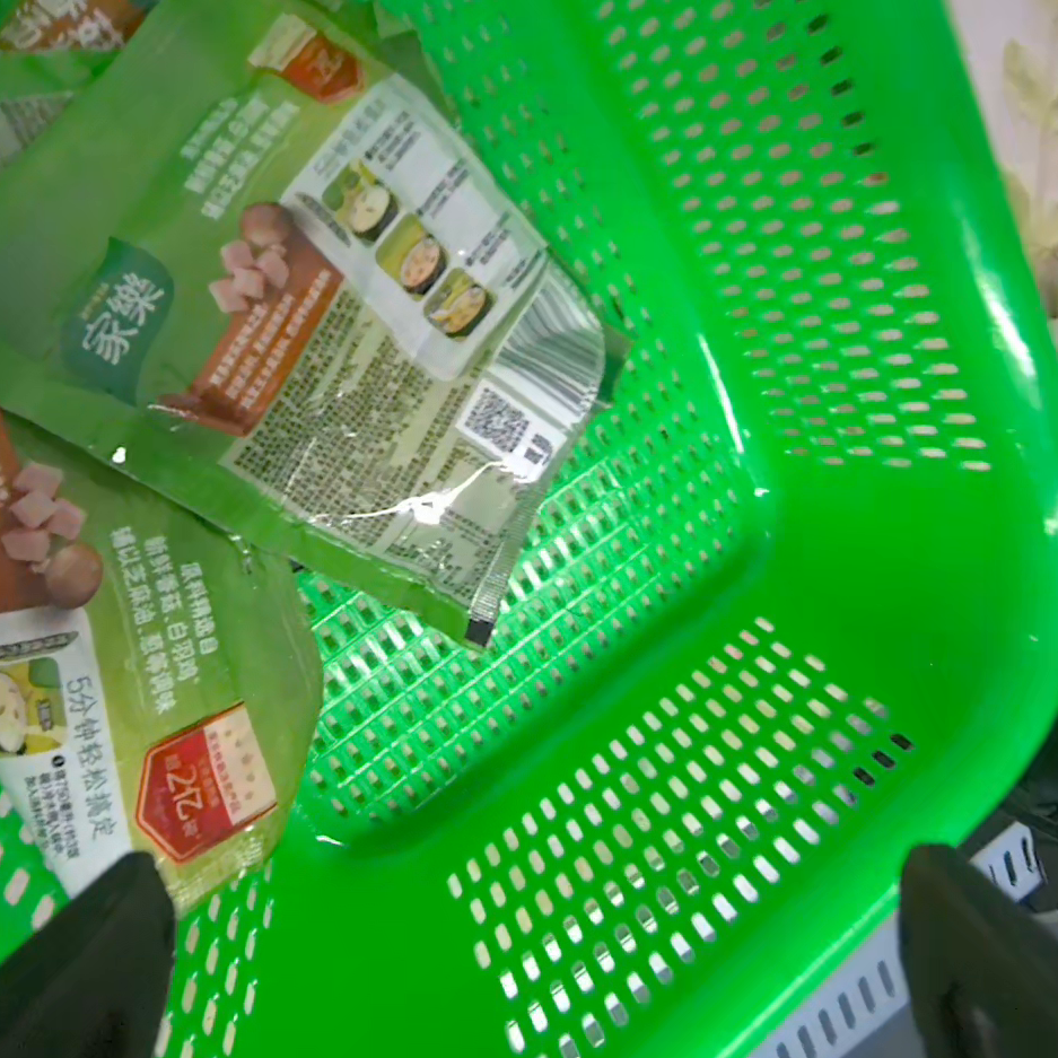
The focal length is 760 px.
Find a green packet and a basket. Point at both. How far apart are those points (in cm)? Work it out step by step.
Green packet: at (252, 288), depth ≈ 17.2 cm
Basket: at (613, 820), depth ≈ 23.2 cm
Difference across the image ≈ 16.5 cm
Depth difference = 23.2 − 17.2 = 6.0 cm
Straight-line distance = √(difference across the image² + depth difference²) = √(16.5² + 6.0²) = 17.6 cm
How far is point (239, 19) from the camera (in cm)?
18.9
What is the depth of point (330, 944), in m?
0.224
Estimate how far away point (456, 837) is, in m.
0.250
